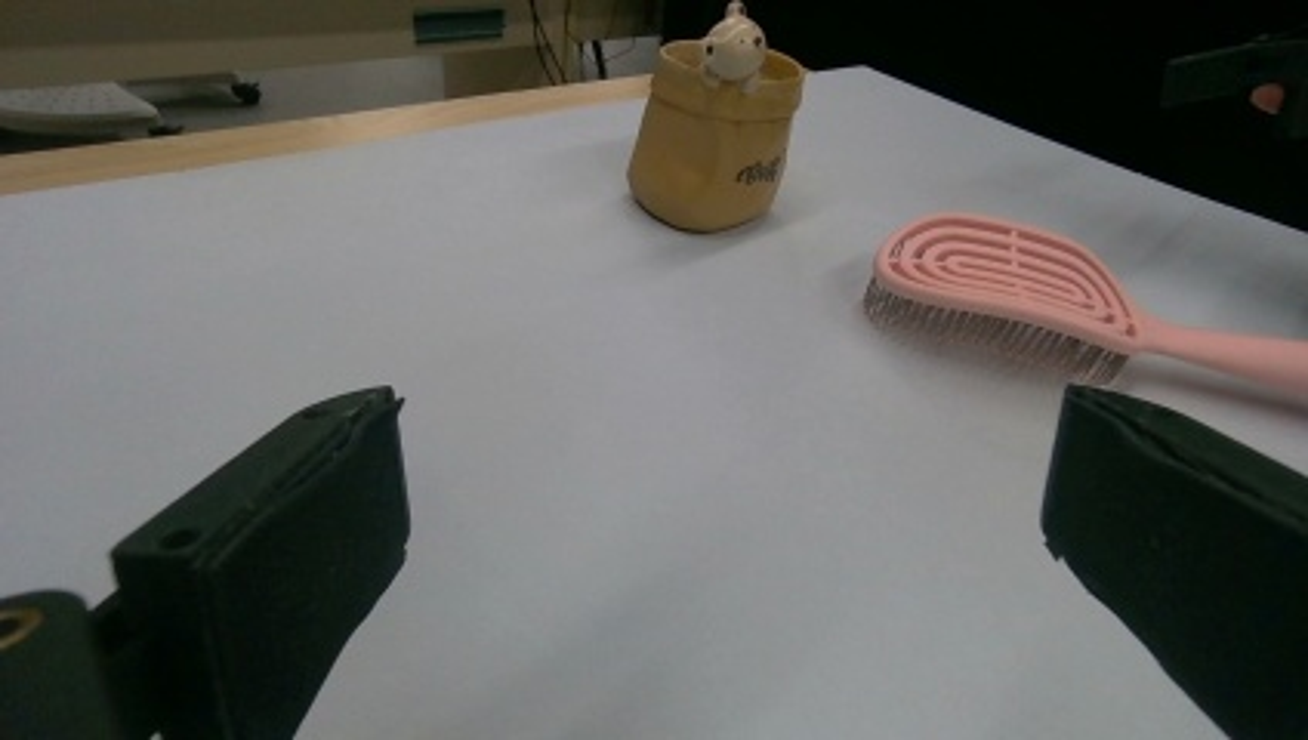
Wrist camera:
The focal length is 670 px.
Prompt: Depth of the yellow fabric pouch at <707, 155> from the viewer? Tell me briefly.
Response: The camera is 323 millimetres from the yellow fabric pouch at <707, 155>.

